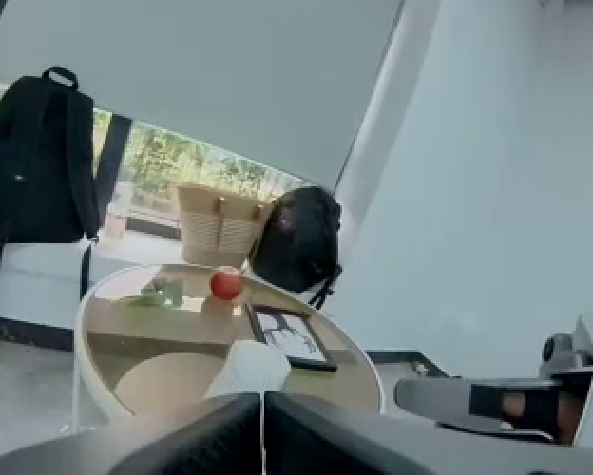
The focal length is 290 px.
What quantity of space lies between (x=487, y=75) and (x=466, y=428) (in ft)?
5.670

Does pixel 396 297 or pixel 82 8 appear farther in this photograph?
pixel 396 297

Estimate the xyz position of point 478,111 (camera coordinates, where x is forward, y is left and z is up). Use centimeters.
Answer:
(131.0, -92.6, 63.9)

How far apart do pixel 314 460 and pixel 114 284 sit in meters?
0.560

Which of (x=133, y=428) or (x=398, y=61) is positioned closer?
(x=133, y=428)

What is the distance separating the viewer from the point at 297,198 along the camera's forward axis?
3.420ft

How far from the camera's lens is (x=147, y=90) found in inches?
32.62

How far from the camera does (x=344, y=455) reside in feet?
0.214

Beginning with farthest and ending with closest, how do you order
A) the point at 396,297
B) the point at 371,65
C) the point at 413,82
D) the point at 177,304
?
the point at 396,297
the point at 371,65
the point at 413,82
the point at 177,304

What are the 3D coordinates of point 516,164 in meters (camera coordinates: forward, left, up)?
(1.616, -1.394, 0.468)

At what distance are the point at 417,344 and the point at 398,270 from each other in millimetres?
681

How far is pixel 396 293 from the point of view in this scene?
4.677 feet

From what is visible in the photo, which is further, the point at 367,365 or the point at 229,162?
the point at 229,162

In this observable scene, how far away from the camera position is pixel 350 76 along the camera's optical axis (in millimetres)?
1172

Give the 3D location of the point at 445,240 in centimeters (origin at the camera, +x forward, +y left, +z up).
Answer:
(148.0, -79.6, -1.0)

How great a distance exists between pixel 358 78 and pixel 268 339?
1158 millimetres

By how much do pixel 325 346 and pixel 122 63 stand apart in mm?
1036

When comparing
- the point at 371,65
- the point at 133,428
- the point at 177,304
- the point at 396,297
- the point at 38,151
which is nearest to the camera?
the point at 133,428

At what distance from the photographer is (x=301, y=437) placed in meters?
0.080

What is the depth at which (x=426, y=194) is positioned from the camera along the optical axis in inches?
51.12

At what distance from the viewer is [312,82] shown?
1.100 meters

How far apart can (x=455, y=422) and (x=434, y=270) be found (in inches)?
59.92

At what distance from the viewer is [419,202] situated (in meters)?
1.287
